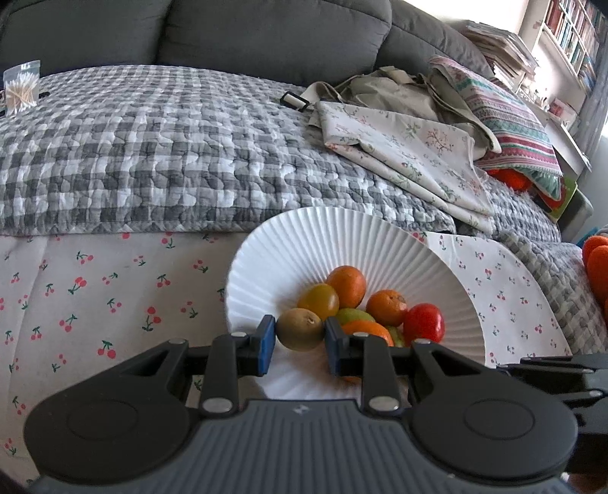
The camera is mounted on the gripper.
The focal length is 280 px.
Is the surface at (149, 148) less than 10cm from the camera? No
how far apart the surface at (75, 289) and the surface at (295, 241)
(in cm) About 19.0cm
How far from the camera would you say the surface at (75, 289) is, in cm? About 17.1cm
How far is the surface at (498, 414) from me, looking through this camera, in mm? About 47mm
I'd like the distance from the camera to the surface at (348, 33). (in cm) About 56.5cm
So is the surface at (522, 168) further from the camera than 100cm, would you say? No
